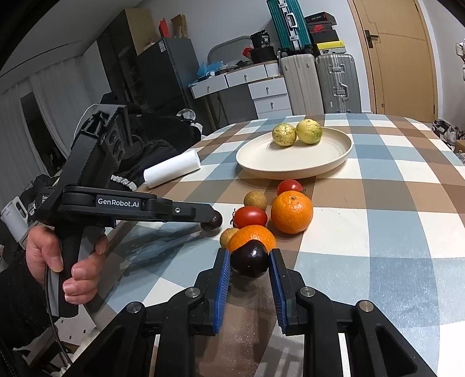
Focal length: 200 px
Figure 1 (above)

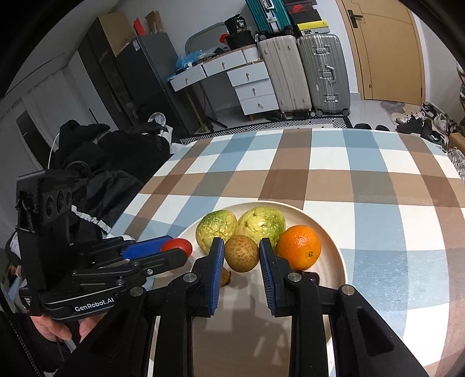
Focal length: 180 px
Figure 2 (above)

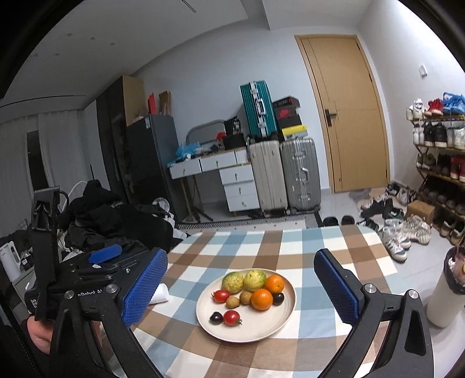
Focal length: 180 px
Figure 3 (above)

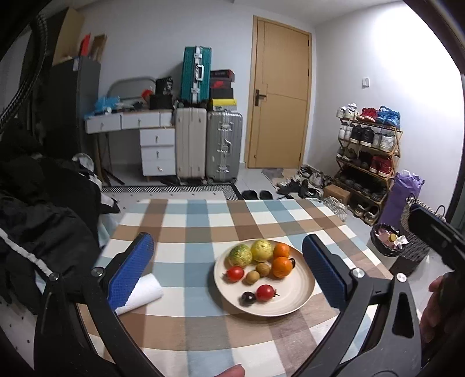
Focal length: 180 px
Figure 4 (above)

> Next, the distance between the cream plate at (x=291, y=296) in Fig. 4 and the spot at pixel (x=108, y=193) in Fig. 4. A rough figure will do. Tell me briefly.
Straight line: 178 centimeters.
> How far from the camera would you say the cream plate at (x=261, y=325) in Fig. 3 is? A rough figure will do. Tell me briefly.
The cream plate at (x=261, y=325) in Fig. 3 sits about 26 centimeters away.
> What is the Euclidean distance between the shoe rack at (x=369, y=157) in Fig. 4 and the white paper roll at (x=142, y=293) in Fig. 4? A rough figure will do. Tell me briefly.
~179 centimeters
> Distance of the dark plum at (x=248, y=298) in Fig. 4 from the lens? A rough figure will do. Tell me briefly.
I'd estimate 25 centimeters.
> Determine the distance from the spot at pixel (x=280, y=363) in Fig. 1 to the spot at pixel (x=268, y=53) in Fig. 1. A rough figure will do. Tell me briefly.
That's roughly 196 centimeters.
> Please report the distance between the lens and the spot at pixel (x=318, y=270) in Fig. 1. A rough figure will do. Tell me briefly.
14 centimeters.
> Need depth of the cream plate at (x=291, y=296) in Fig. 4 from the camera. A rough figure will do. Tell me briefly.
26 centimeters, roughly.
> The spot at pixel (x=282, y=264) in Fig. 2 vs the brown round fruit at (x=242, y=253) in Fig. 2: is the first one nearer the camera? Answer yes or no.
Yes.
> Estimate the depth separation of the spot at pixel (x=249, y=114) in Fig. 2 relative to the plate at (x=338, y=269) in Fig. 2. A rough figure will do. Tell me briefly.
by 142 centimeters
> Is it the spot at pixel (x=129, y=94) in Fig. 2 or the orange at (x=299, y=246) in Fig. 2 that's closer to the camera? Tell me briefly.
The orange at (x=299, y=246) in Fig. 2 is closer to the camera.
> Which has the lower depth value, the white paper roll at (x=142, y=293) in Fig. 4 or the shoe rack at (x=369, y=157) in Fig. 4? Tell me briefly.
The closer one is the white paper roll.
